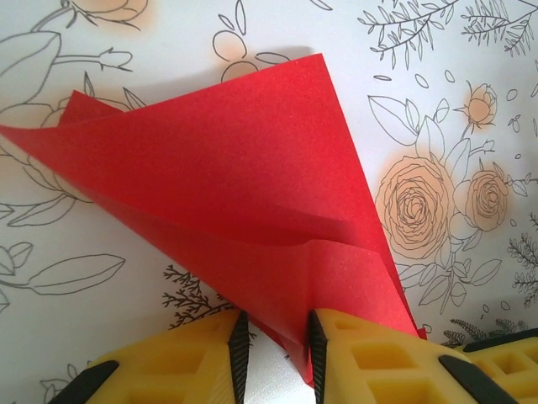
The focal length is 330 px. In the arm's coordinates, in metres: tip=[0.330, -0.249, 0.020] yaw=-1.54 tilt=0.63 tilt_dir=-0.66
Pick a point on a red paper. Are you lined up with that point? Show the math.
Red paper: pixel (236, 174)
Going straight down, the gripper lands at: (278, 322)
Offset right in the picture ≈ -0.012 m
Offset up in the picture ≈ 0.041 m
Picture right, in the arm's axes = (cos(yaw), sin(yaw)) = (cos(-1.54), sin(-1.54)) = (0.031, -1.000)
Picture up, in the arm's axes = (-sin(yaw), cos(yaw)) = (1.000, 0.031)
Move = offset right * picture right + offset up * picture up = -0.012 * (0.031, -1.000) + 0.041 * (1.000, 0.031) = (0.041, 0.013) m
New position = tip + move = (0.330, -0.249) + (0.041, 0.013) = (0.371, -0.236) m
Length of the move = sqrt(0.041^2 + 0.013^2) = 0.043 m
Lined up (within 0.02 m)? 0.043 >= 0.02, so no
